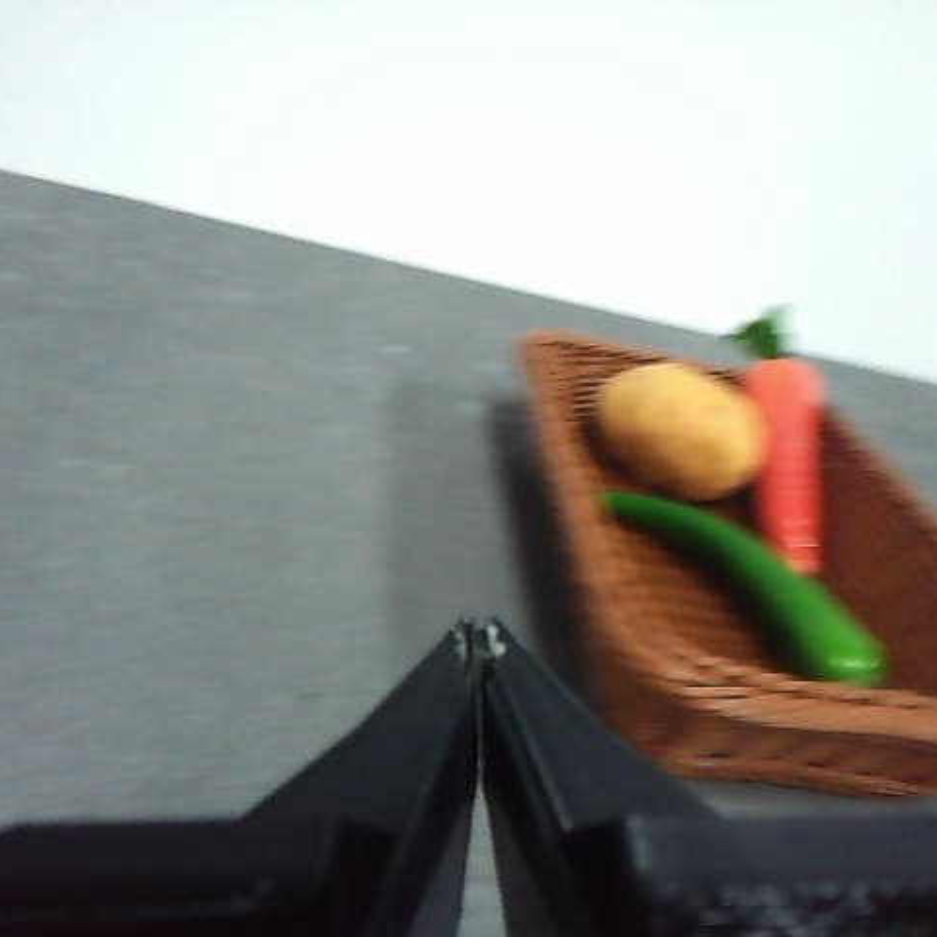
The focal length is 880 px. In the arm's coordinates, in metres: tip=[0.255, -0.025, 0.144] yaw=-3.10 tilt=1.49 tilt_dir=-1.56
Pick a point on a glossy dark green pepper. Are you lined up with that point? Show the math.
Glossy dark green pepper: pixel (756, 582)
Spot straight below the gripper: below the picture
Gap right in the picture ≈ 0.147 m
Gap up in the picture ≈ 0.211 m
Picture right, in the arm's axes = (cos(yaw), sin(yaw)) = (cos(-3.10), sin(-3.10)) = (-0.999, -0.042)
Picture up, in the arm's axes = (-sin(yaw), cos(yaw)) = (0.042, -0.999)
Move = gap right × picture right + gap up × picture up = 0.147 × (-0.999, -0.042) + 0.211 × (0.042, -0.999) = (-0.138, -0.217) m
New position = tip + move = (0.255, -0.025) + (-0.138, -0.217) = (0.117, -0.242) m
Distance to move = √((-0.138)² + (-0.217)²) = 0.257 m
Lined up (within 0.02 m)? 0.257 ≥ 0.02, so no
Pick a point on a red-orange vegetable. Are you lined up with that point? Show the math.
Red-orange vegetable: pixel (787, 455)
Spot straight below the gripper: below the picture
Gap right in the picture ≈ 0.184 m
Gap up in the picture ≈ 0.309 m
Picture right, in the arm's axes = (cos(yaw), sin(yaw)) = (cos(-3.10), sin(-3.10)) = (-0.999, -0.042)
Picture up, in the arm's axes = (-sin(yaw), cos(yaw)) = (0.042, -0.999)
Move = gap right × picture right + gap up × picture up = 0.184 × (-0.999, -0.042) + 0.309 × (0.042, -0.999) = (-0.171, -0.316) m
New position = tip + move = (0.255, -0.025) + (-0.171, -0.316) = (0.084, -0.341) m
Distance to move = √((-0.171)² + (-0.316)²) = 0.359 m
Lined up (within 0.02 m)? 0.359 ≥ 0.02, so no
